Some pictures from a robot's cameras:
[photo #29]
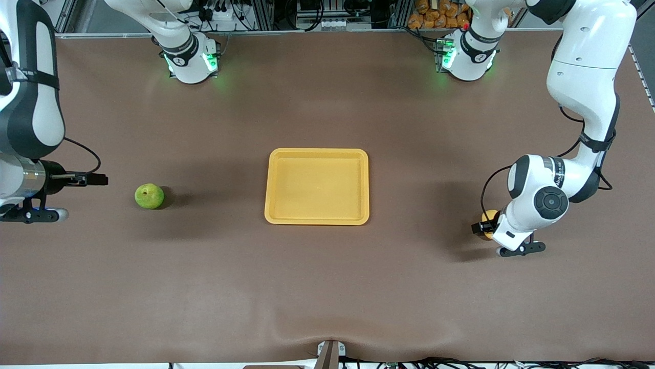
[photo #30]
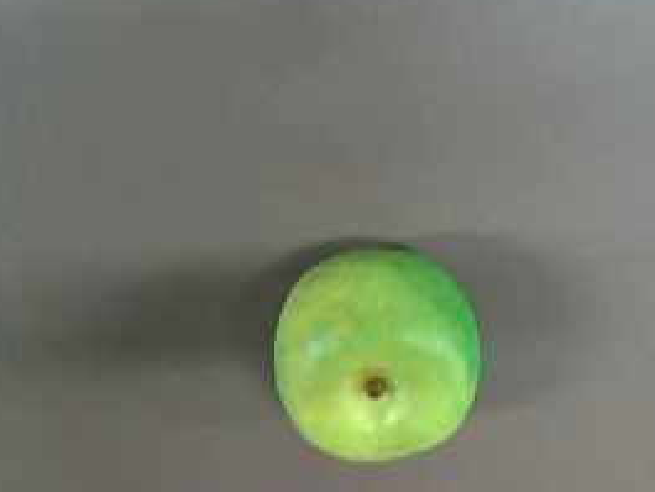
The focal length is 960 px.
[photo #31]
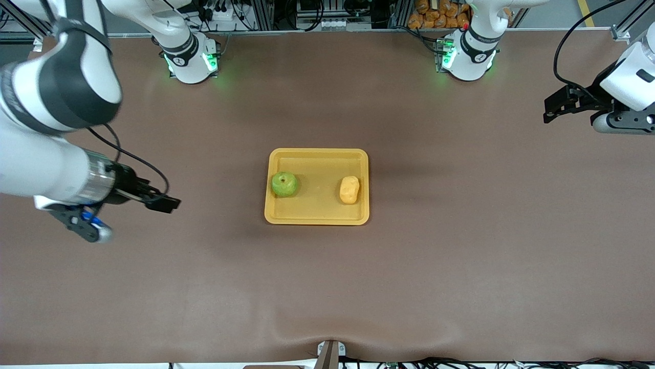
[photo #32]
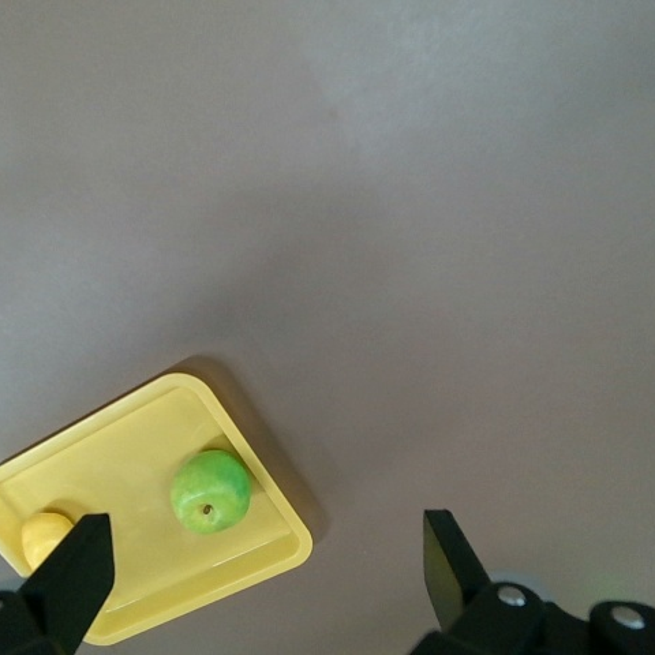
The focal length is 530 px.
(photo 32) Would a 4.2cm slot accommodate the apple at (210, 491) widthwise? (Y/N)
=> N.
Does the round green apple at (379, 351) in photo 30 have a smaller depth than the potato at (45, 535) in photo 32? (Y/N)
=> Y.
